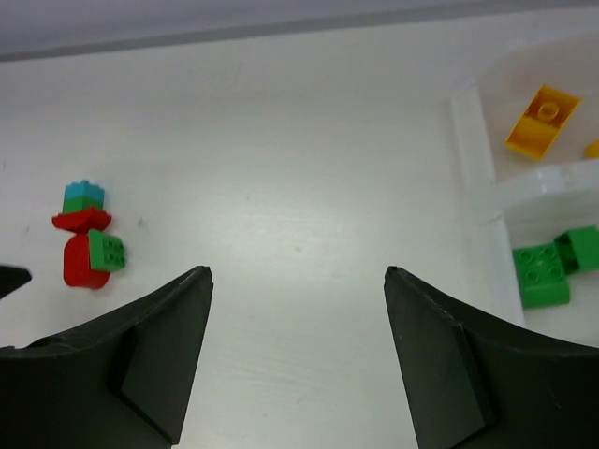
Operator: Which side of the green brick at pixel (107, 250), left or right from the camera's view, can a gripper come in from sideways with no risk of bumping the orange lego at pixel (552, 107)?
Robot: left
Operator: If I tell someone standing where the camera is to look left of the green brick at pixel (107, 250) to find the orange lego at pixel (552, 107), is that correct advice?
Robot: no
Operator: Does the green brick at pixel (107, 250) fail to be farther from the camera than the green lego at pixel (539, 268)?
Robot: no
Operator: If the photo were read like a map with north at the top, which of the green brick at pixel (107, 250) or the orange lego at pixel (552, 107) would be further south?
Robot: the green brick
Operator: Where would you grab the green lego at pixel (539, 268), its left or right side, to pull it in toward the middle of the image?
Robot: left
